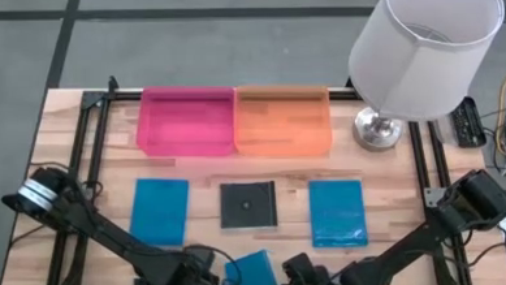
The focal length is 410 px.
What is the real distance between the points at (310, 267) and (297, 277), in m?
0.042
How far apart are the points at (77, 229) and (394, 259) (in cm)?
51.1
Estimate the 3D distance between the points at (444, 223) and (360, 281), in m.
0.165
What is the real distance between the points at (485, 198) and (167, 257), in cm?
53.7
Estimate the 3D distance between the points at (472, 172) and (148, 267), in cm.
56.7
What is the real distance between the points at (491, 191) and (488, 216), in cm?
4.0
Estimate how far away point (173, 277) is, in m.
0.735
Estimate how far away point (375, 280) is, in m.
0.684
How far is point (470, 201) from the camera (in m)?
0.674
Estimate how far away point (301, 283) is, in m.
0.792
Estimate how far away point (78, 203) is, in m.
0.659
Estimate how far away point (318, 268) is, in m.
0.876
